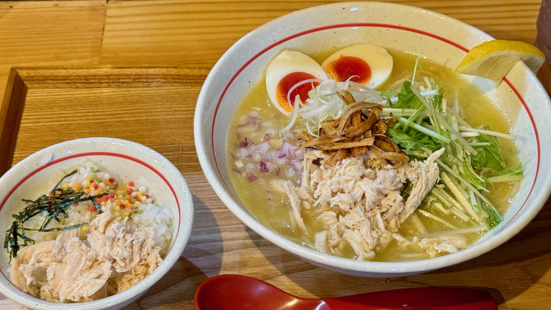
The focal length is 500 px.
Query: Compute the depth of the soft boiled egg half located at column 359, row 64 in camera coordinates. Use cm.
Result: approx. 36.4 cm
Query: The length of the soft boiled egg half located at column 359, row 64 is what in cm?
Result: approx. 5.1 cm
